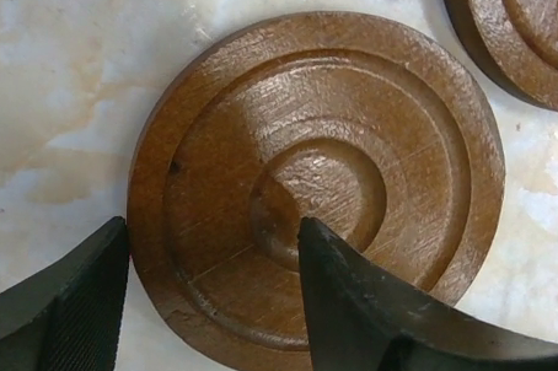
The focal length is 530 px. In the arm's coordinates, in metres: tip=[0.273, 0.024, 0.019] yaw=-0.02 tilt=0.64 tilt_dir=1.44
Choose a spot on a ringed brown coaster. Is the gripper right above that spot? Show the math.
Ringed brown coaster: at (322, 121)
Going straight down, the gripper lands at: (214, 232)
Offset right in the picture: about 0.029 m
Offset up in the picture: about 0.031 m
Picture right, in the arm's axes = (cos(yaw), sin(yaw)) = (cos(-0.02), sin(-0.02)) = (1.000, -0.020)
Picture up, in the arm's axes = (-sin(yaw), cos(yaw)) = (0.020, 1.000)
Move = offset right * picture right + offset up * picture up = 0.029 * (1.000, -0.020) + 0.031 * (0.020, 1.000) = (0.030, 0.030) m
Target = tip + move = (0.273, 0.024) + (0.030, 0.030) = (0.303, 0.054) m
Length of the move = sqrt(0.030^2 + 0.030^2) = 0.042 m
Lined up (within 0.02 m)? 0.042 >= 0.02, so no
